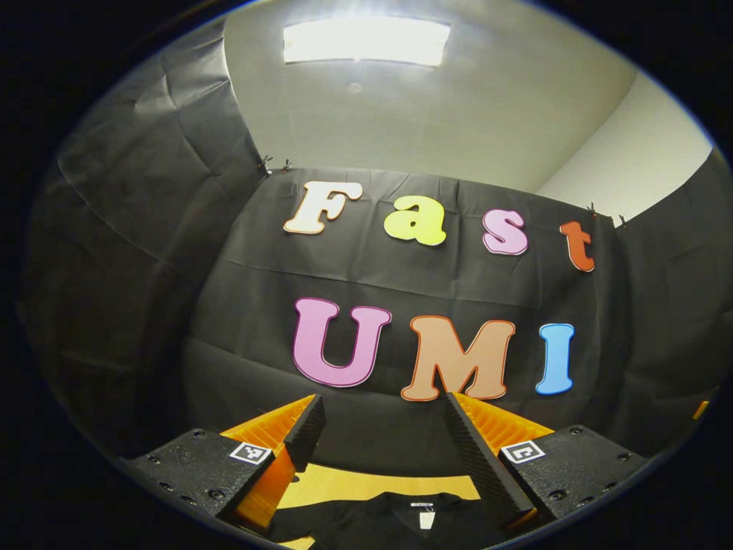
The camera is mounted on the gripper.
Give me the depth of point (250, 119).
The picture puts point (250, 119) at a depth of 174 cm.
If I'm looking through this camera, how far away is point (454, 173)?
Point (454, 173) lies at roughly 207 cm from the camera.
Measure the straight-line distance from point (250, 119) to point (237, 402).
The distance separating point (250, 119) and point (237, 402) is roughly 262 cm.
